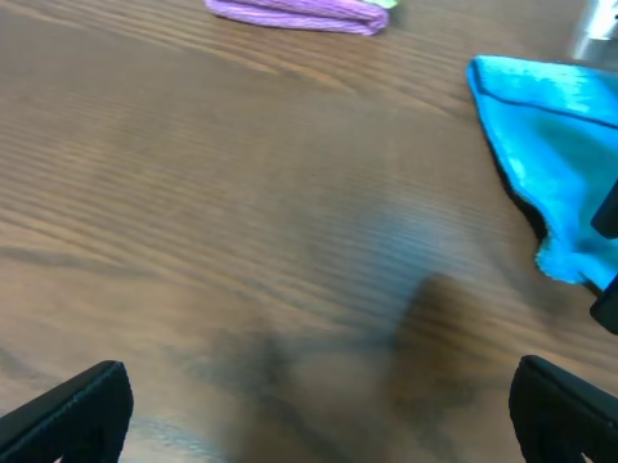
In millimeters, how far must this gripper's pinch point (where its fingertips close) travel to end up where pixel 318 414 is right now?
118

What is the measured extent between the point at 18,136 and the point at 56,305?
0.411ft

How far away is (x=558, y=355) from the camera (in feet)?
0.734

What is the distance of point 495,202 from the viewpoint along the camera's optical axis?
0.894 ft

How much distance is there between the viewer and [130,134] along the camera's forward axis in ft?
0.907

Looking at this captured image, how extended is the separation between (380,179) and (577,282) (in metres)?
0.133

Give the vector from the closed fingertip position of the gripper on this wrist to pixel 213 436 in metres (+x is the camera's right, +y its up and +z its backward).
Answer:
(-0.044, -0.060, -0.096)

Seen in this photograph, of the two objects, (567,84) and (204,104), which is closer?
(204,104)

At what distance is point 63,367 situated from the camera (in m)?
0.201

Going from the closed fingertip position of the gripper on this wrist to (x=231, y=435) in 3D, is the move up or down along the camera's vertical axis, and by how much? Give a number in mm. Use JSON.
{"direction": "down", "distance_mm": 60}

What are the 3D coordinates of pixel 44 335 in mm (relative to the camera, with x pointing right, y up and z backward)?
(-132, -52, -208)

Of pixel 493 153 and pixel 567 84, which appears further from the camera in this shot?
pixel 567 84

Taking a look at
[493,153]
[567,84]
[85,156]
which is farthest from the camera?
[567,84]

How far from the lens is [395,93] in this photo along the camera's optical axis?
0.318m

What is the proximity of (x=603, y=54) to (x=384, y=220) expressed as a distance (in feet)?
0.450

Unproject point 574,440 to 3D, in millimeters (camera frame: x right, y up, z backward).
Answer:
(48, -37, -73)

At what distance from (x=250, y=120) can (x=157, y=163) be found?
2.76 inches

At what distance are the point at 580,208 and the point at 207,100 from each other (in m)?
0.260

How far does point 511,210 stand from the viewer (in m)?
0.271

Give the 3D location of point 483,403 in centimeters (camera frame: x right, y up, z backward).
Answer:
(8.8, -8.6, -20.8)

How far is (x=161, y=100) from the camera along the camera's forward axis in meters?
0.294

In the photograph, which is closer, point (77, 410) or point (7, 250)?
point (77, 410)

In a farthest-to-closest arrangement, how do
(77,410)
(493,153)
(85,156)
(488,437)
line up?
(493,153)
(85,156)
(488,437)
(77,410)

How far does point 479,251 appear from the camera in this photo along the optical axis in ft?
0.831

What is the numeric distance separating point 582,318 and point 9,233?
32.8 cm

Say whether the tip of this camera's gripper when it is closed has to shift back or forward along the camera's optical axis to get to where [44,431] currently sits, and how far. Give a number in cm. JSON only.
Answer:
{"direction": "back", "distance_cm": 2.8}

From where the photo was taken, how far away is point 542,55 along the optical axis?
0.358 m
